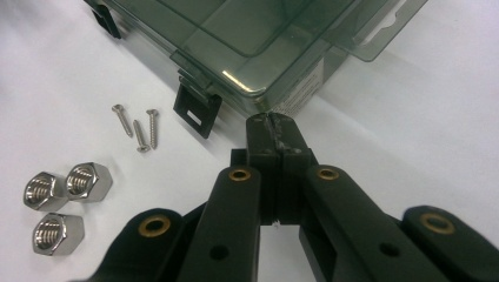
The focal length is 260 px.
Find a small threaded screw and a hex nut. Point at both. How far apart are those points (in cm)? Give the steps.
Small threaded screw: at (151, 112), depth ≈ 15.3 cm
Hex nut: at (59, 229), depth ≈ 13.0 cm
Difference in the image plane ≈ 7.4 cm
Depth difference = 15.3 - 13.0 = 2.3 cm
Straight-line distance = √(difference in the image plane² + depth difference²) = √(7.4² + 2.3²) = 7.7 cm
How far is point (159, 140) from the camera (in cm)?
14.9
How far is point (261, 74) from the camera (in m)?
0.098
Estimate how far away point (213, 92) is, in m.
0.119
